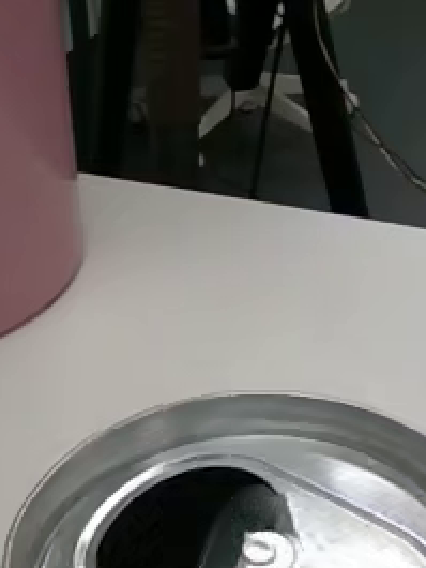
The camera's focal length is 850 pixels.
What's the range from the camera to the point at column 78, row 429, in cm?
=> 25.4
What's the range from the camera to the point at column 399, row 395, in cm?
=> 26.5
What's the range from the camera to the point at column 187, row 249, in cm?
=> 34.5
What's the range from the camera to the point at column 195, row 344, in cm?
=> 29.0
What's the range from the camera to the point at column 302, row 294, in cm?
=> 31.6
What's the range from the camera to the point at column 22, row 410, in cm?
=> 26.3
